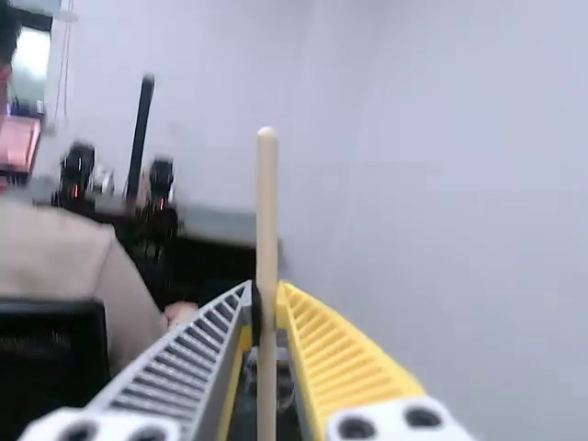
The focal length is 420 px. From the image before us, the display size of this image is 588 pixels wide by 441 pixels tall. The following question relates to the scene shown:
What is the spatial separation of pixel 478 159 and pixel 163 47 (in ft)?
4.00

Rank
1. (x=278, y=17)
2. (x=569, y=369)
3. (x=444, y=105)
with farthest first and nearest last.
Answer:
(x=278, y=17), (x=444, y=105), (x=569, y=369)

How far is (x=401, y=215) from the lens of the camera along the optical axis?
111.4 centimetres

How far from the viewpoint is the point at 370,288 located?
1216mm

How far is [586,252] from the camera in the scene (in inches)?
25.44

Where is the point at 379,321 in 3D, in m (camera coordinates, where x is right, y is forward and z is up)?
(0.267, 1.163, -0.297)

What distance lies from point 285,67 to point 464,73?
82.8 cm

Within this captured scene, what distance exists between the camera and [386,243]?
116.7cm

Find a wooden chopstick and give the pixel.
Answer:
(266, 275)

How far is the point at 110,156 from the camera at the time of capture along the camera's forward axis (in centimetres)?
163.0

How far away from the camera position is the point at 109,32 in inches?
61.15

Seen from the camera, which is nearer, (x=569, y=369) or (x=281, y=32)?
(x=569, y=369)

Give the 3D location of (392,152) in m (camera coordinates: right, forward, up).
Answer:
(0.306, 1.174, 0.172)

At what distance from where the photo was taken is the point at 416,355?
39.45 inches

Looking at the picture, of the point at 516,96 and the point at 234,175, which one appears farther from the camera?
the point at 234,175

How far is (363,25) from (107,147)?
1041mm

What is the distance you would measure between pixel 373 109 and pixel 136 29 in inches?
37.03

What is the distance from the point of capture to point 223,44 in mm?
1597
